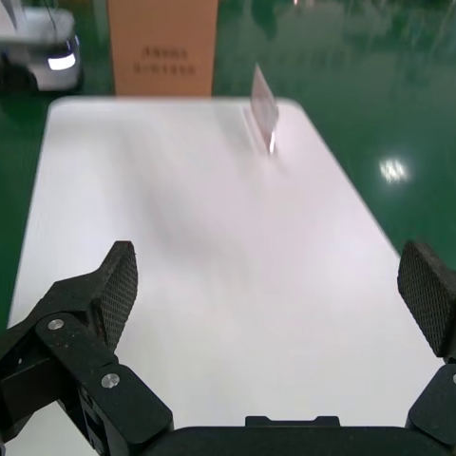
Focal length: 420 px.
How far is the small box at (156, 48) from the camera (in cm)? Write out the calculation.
Real size: about 37.4 cm
Edges: (111, 48), (214, 48)
Size in the image = 214 - 111 = 103 px
Depth = focal length * real size / size in the image = 420 * 37.4 / 103 = 152.5 cm
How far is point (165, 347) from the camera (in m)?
0.504
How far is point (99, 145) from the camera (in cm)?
79.3
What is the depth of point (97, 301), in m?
0.113
